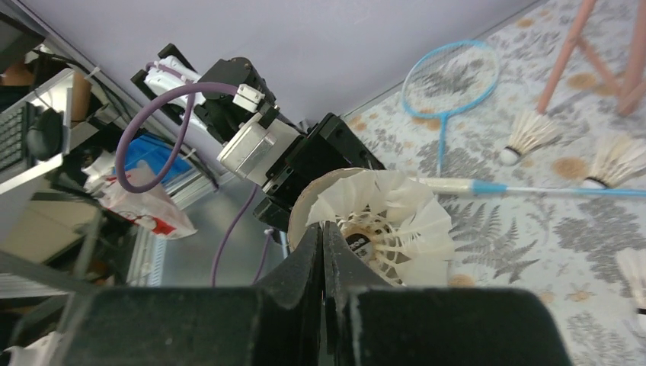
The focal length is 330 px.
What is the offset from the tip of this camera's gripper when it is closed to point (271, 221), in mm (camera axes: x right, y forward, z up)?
(-48, 144, -12)

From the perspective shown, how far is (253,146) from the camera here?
0.245 meters

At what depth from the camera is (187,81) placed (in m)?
0.456

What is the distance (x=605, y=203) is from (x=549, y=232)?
76 mm

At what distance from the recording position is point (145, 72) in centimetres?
52.2

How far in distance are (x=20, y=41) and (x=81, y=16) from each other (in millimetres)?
188

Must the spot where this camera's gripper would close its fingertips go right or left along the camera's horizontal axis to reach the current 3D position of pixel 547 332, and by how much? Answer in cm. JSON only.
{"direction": "right", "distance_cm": 2.2}

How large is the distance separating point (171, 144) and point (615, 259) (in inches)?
33.79

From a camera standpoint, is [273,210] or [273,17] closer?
[273,210]

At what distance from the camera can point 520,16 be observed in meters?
0.710

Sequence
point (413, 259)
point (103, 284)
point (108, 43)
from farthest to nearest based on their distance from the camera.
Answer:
point (103, 284)
point (108, 43)
point (413, 259)

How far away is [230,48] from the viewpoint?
70.8 centimetres

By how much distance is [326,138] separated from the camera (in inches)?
11.07

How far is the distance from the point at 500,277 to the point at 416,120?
35.9 cm

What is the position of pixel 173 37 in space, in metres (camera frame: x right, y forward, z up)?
(-0.313, 0.668, 0.305)

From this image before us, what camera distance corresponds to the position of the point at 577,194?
1.464ft

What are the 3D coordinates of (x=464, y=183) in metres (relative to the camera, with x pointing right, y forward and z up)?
(0.209, 0.497, 0.005)

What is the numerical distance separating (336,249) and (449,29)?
84.9cm

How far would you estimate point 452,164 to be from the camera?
57.3cm

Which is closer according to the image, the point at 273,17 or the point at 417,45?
the point at 273,17

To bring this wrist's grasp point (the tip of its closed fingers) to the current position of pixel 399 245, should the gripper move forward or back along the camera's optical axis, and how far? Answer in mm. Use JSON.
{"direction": "forward", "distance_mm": 21}

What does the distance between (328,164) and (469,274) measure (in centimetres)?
27.9

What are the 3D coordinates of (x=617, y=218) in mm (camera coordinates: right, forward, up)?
(365, 408, -40)

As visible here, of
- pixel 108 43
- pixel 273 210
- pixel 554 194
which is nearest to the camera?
pixel 273 210

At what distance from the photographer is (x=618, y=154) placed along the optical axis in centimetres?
40.5

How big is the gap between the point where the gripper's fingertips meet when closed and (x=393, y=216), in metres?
0.042

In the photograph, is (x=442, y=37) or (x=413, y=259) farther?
(x=442, y=37)
